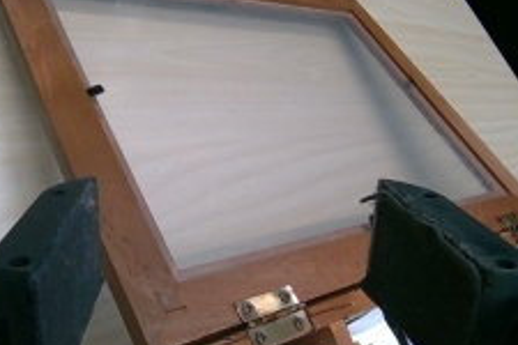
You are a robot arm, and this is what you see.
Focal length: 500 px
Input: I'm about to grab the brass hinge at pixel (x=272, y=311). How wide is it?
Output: 0.6 inches
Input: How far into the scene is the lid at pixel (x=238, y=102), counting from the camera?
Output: 10.6 inches
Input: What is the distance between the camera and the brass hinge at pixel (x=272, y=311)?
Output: 6.0 inches
